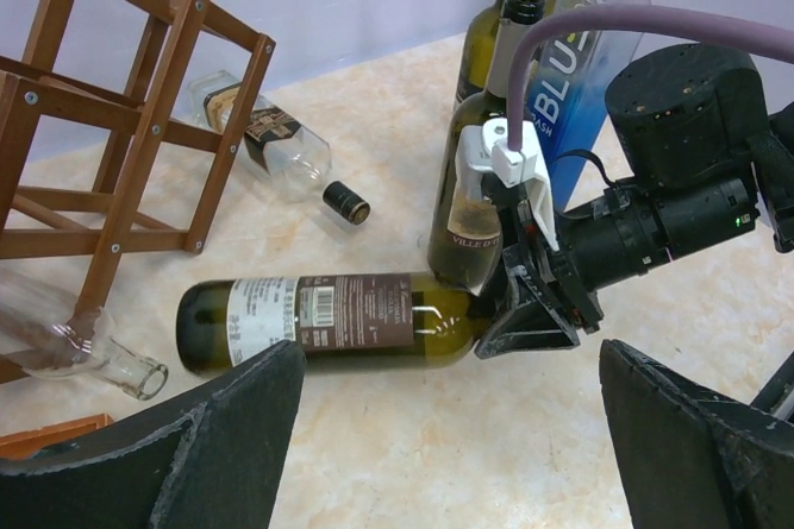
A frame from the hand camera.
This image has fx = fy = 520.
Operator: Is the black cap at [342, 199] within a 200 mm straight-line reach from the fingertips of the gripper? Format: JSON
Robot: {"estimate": false}
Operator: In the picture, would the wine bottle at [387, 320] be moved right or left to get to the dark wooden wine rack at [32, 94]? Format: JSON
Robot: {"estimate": "left"}
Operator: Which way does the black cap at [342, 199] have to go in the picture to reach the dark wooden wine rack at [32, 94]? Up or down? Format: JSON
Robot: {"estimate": "up"}
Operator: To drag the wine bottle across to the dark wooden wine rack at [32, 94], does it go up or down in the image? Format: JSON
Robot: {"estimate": "up"}
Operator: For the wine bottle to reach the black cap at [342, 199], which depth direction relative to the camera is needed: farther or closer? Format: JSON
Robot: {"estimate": "farther"}
